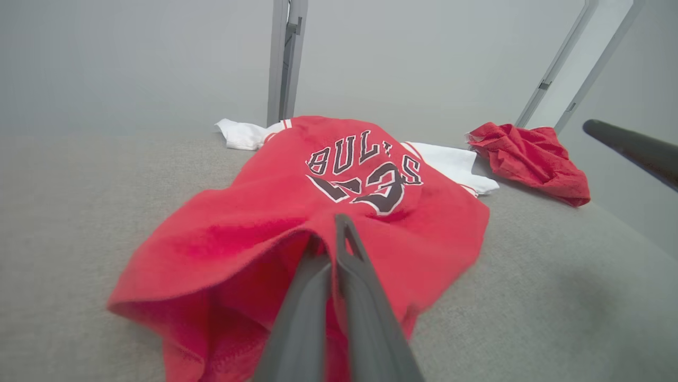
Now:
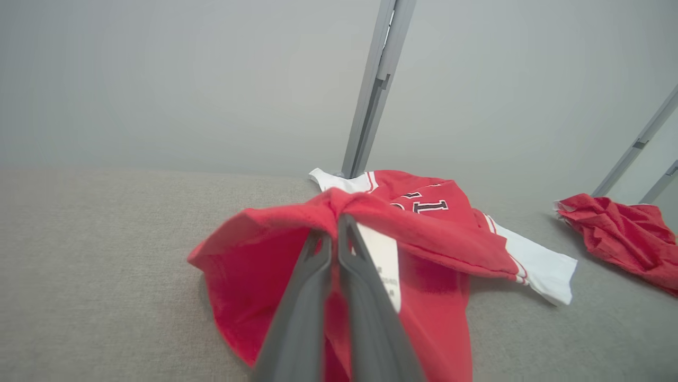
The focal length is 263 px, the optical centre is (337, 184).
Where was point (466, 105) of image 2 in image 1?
[386, 51]
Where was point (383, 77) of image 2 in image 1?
[295, 21]
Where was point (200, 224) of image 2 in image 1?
[65, 182]
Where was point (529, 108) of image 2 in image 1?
[446, 53]
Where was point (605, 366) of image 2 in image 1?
[504, 263]
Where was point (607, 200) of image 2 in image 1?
[510, 127]
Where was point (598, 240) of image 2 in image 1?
[501, 160]
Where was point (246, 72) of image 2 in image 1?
[129, 17]
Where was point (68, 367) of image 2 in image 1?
out of view
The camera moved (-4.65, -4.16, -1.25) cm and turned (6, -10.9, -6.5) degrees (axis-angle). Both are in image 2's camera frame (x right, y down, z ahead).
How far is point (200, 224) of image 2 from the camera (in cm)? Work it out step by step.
Same point in image 1: (65, 182)
Lens distortion: too large to triangulate
Depth ≈ 26.1 cm
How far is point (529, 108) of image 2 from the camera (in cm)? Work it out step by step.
Same point in image 1: (446, 53)
Lens distortion: small
With the camera's turn undone = (446, 53) rotated by (-6, 10.9, 6.5) degrees = (518, 90)
Shift in y = 90 − 108 = -18 px
Pixels from centre = 90 − 184 = -94 px
Depth = (focal length × move down − pixels from centre × move ahead) ÷ shift = (263 × (-4.16) − (-94) × (-1.25)) ÷ (-18) = (-1094.08 − 117.5) ÷ (-18) = -1211.58 ÷ (-18) = 67.3 cm
